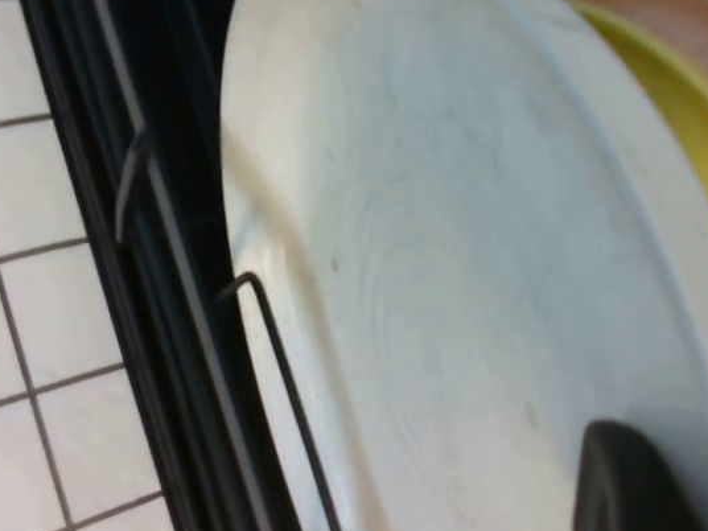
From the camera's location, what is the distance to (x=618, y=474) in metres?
0.097

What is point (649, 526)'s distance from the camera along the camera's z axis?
0.086 metres

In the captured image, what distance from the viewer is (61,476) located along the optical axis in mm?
321

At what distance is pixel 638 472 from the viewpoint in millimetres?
97

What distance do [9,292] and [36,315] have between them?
1.5 centimetres

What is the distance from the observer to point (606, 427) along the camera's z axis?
11.2cm

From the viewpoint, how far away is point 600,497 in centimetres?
10.0

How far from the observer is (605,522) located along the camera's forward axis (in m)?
0.096

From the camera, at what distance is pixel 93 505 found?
324 mm

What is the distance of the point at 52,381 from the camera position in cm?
32.9

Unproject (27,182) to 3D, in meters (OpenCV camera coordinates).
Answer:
(-0.139, -0.035, 0.343)

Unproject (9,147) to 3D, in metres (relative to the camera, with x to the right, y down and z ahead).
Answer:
(-0.147, -0.051, 0.342)

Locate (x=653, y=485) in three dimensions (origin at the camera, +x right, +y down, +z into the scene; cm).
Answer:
(3.5, 2.6, 9.4)
